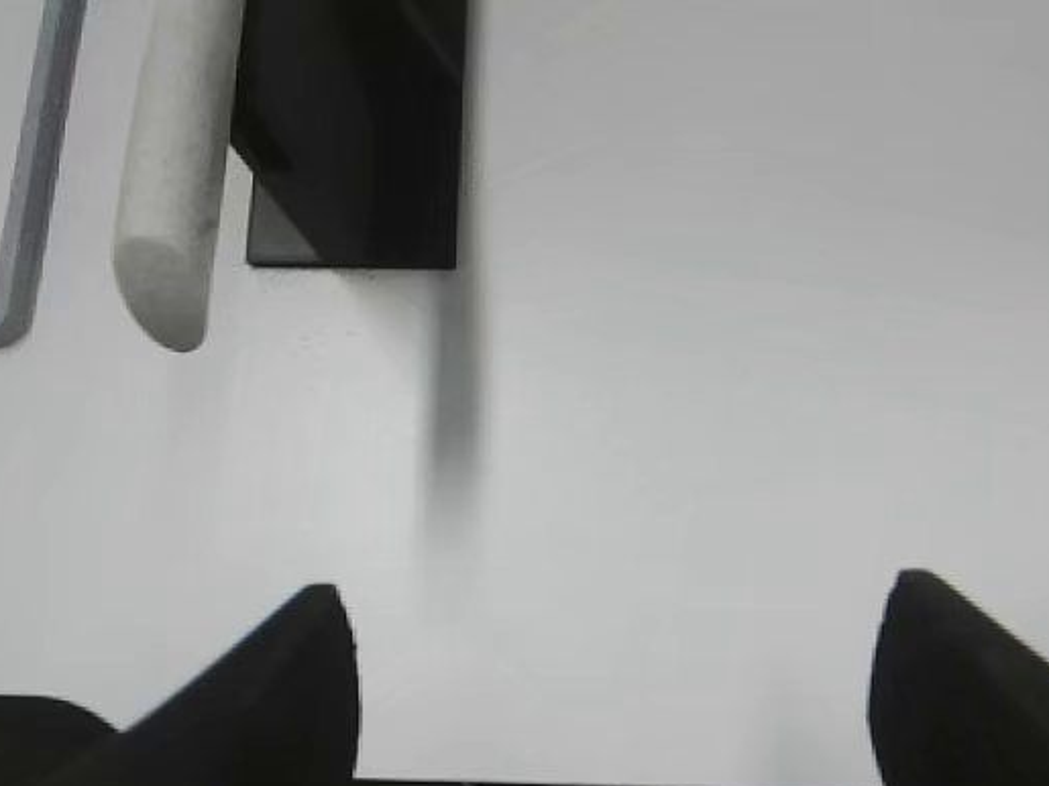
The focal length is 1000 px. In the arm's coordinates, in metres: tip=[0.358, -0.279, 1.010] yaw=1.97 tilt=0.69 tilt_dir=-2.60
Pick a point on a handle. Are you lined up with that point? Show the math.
Handle: at (172, 182)
Spot straight below the gripper: (686, 688)
Gap right in the picture ≈ -0.108 m
Gap up in the picture ≈ 0.111 m
Picture right, in the arm's axes = (cos(yaw), sin(yaw)) = (cos(1.97), sin(1.97)) = (-0.389, 0.921)
Picture up, in the arm's axes = (-sin(yaw), cos(yaw)) = (-0.921, -0.389)
Move = gap right × picture right + gap up × picture up = -0.108 × (-0.389, 0.921) + 0.111 × (-0.921, -0.389) = (-0.060, -0.143) m
New position = tip + move = (0.358, -0.279) + (-0.060, -0.143) = (0.298, -0.422) m
Distance to move = √((-0.060)² + (-0.143)²) = 0.155 m
Lined up (within 0.02 m)? 0.155 ≥ 0.02, so no
